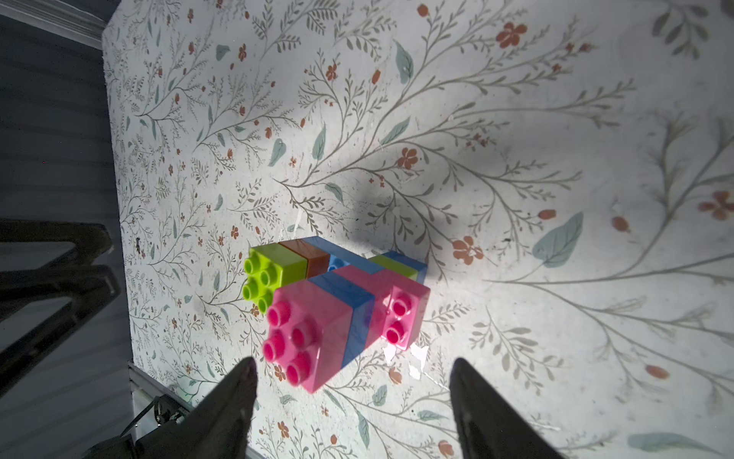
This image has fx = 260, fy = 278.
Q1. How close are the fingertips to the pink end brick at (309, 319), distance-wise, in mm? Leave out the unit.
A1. 27

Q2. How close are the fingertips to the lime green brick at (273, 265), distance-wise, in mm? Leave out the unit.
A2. 78

